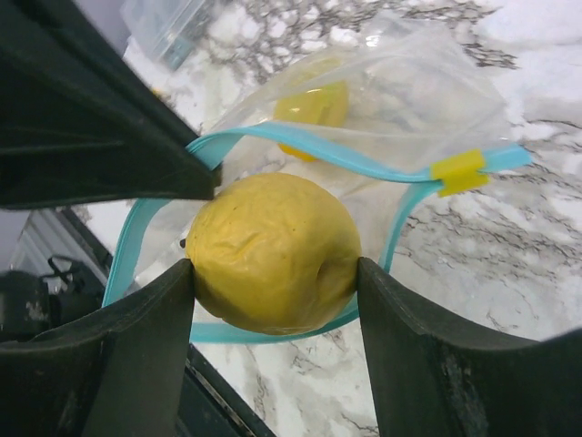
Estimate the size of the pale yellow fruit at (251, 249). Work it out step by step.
Real size ≈ 6.7 cm
Endpoints: (186, 239), (355, 266)
Size in pixels = √((355 - 186)² + (266 - 239)²) = 171 px
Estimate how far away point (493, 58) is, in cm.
28.8
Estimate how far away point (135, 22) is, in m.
0.497
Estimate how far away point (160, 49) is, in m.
0.468
